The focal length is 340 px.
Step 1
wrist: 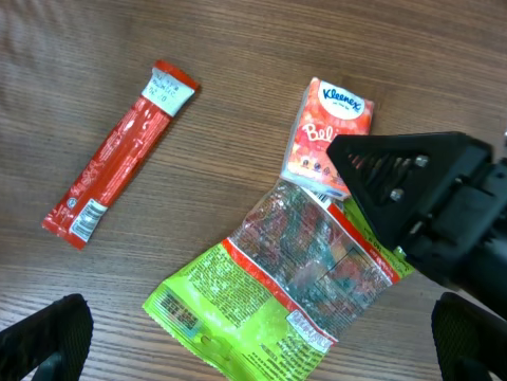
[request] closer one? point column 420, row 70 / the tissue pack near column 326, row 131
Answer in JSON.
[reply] {"answer": "tissue pack near column 326, row 131"}
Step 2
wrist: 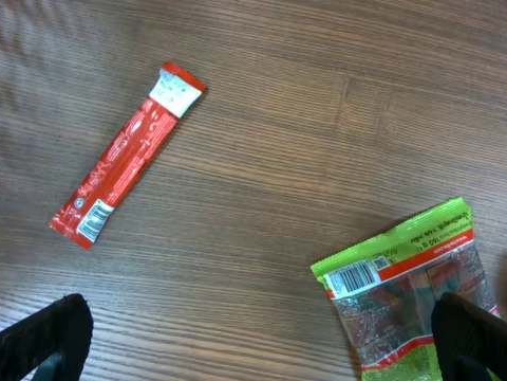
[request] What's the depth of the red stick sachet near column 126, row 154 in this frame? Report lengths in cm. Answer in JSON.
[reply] {"answer_cm": 25.0}
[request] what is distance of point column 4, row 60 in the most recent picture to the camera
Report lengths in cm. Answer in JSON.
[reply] {"answer_cm": 24.8}
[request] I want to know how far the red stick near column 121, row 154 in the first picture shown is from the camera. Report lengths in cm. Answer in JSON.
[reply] {"answer_cm": 24.9}
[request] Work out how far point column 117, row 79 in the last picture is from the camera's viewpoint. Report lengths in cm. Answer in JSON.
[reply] {"answer_cm": 25.6}
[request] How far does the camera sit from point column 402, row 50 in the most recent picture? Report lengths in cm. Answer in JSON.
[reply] {"answer_cm": 26.9}
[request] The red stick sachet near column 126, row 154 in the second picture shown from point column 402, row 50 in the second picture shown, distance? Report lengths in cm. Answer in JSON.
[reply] {"answer_cm": 22.9}
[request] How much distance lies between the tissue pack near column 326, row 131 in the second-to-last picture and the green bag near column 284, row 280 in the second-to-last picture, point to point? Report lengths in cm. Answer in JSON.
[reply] {"answer_cm": 11.4}
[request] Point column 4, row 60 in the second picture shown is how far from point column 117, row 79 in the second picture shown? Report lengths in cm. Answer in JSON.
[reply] {"answer_cm": 7.9}
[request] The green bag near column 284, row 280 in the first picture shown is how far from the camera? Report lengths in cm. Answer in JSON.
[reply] {"answer_cm": 26.1}
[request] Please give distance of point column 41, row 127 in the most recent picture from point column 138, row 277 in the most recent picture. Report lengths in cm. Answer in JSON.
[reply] {"answer_cm": 13.3}
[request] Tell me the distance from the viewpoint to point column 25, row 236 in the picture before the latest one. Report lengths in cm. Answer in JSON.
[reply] {"answer_cm": 26.1}
